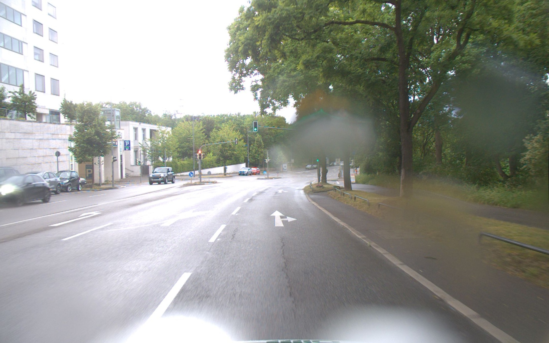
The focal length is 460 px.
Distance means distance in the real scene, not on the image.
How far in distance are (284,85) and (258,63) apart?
19.7 ft

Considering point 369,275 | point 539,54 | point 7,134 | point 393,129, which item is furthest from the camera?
point 7,134

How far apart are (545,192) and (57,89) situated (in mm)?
57603

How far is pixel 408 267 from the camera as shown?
23.9ft

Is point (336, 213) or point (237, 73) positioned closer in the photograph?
point (336, 213)

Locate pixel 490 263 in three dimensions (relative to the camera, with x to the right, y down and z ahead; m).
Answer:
(3.38, 1.45, 7.38)

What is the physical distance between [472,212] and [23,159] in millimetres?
38797

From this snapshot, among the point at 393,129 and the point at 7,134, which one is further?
the point at 7,134

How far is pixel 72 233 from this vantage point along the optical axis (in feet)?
37.2

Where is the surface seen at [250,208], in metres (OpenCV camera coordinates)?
(-1.16, 1.55, 18.81)

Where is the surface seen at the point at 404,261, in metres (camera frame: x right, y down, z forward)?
(2.13, 1.50, 7.80)

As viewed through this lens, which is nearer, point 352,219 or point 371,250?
point 371,250

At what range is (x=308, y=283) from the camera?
6.28 meters

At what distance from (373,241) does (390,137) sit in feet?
91.1

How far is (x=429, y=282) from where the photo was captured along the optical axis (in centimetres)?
631

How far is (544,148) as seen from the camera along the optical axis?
611 inches

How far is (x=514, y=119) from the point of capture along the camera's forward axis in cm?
2132

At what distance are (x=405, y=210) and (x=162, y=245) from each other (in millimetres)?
6940

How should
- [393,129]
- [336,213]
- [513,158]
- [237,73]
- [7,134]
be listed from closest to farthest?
1. [336,213]
2. [513,158]
3. [237,73]
4. [393,129]
5. [7,134]

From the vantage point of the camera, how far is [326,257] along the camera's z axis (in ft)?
27.3

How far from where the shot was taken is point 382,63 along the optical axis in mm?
17433

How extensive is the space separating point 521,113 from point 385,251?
16.2m

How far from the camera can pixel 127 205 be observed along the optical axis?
799 inches
